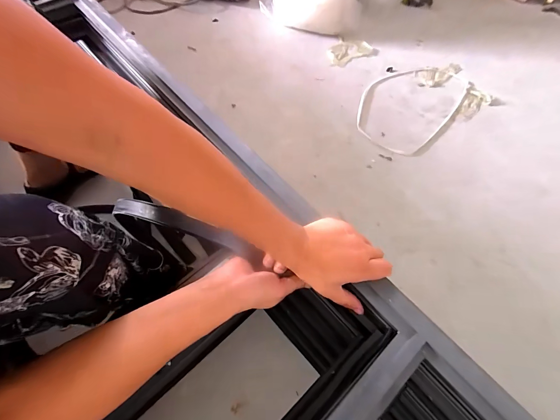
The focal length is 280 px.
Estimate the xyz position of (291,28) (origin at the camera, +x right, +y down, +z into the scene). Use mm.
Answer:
(54, -823, 1284)

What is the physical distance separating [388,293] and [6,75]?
391 mm

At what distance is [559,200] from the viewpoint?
89.5cm

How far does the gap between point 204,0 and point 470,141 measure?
1.36m

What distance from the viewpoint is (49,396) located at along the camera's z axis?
0.800ft

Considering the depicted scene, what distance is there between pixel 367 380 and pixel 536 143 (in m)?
1.18

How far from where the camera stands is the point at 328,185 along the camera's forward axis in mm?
901

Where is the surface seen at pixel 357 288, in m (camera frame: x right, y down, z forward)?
(0.100, 0.101, 0.362)

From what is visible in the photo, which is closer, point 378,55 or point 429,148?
point 429,148

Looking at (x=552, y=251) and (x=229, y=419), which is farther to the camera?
(x=552, y=251)

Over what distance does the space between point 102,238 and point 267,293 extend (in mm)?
192

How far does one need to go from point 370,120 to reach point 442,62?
1.711 ft

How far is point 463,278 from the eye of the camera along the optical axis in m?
0.81

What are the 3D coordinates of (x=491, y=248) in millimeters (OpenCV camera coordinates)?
(623, 114, 835)

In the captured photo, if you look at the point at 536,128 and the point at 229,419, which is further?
the point at 536,128

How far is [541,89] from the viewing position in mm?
1166

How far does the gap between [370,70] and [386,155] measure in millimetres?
429

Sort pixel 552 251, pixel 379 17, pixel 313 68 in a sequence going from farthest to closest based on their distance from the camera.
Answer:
pixel 379 17, pixel 313 68, pixel 552 251

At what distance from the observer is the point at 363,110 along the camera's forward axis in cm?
105.1

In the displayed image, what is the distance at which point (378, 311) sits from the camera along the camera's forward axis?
1.173ft

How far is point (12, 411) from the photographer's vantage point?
0.23 meters

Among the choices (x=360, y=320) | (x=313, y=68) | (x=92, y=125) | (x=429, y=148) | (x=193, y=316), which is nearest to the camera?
(x=92, y=125)

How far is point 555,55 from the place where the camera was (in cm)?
126.7
